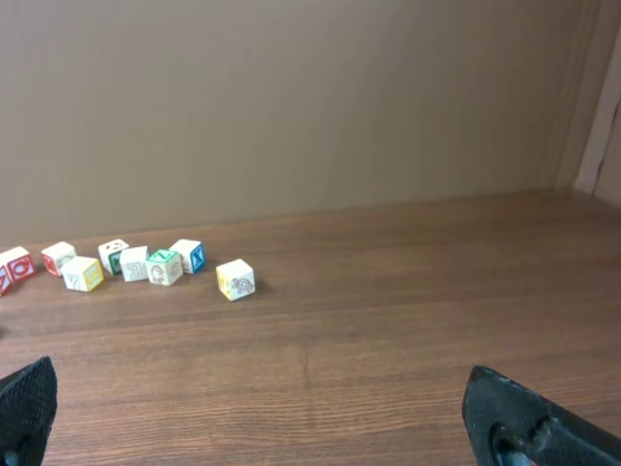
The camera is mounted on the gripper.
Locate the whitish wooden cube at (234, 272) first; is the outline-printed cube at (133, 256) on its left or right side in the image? left
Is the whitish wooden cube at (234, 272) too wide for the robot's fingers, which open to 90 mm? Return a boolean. false
